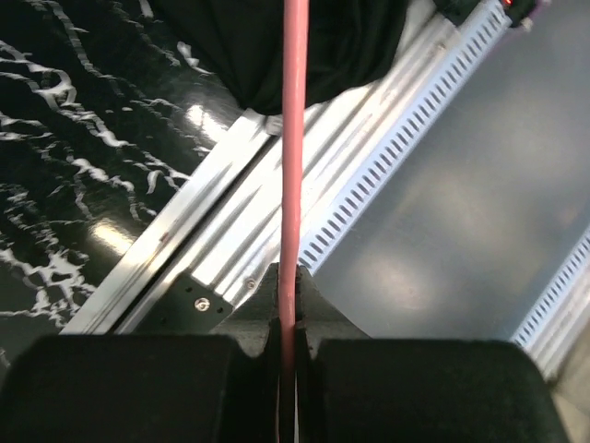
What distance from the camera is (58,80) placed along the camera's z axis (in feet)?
1.002

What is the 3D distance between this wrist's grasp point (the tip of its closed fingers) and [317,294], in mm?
44

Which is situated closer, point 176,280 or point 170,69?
point 170,69

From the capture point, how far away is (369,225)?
42.8 centimetres

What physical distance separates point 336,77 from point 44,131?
0.868 ft

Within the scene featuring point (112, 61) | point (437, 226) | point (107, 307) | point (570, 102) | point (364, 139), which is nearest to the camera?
point (112, 61)

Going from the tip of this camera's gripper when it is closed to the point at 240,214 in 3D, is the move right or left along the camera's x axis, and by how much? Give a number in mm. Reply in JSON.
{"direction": "left", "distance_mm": 57}

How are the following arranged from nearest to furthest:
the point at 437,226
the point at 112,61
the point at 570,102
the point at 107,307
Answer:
1. the point at 112,61
2. the point at 107,307
3. the point at 437,226
4. the point at 570,102

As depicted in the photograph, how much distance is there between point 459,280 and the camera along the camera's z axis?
19.19 inches

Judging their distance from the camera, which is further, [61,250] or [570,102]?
[570,102]

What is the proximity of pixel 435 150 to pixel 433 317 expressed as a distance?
8.64 inches

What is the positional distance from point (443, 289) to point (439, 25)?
329 mm

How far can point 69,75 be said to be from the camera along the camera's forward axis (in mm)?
308

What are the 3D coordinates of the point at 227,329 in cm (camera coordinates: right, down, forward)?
(-1.6, 2.4, 8.2)

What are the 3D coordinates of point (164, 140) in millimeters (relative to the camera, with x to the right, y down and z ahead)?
(-126, -80, 341)

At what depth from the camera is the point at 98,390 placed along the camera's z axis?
3.1 centimetres

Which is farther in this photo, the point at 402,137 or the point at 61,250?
the point at 402,137

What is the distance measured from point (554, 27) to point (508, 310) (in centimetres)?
39.6

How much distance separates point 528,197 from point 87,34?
564 millimetres

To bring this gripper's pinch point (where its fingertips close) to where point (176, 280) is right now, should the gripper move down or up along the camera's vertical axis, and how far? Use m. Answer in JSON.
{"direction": "down", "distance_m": 0.036}

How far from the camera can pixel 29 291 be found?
322mm

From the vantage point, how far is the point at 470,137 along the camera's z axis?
0.458 m

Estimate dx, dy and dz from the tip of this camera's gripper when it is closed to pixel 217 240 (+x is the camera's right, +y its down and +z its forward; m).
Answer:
(-0.080, -0.003, 0.223)

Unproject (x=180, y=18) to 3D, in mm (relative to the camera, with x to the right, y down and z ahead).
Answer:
(-106, -187, 324)

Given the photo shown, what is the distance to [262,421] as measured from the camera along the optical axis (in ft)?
0.202

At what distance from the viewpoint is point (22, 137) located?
0.994ft

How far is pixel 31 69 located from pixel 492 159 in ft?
1.697
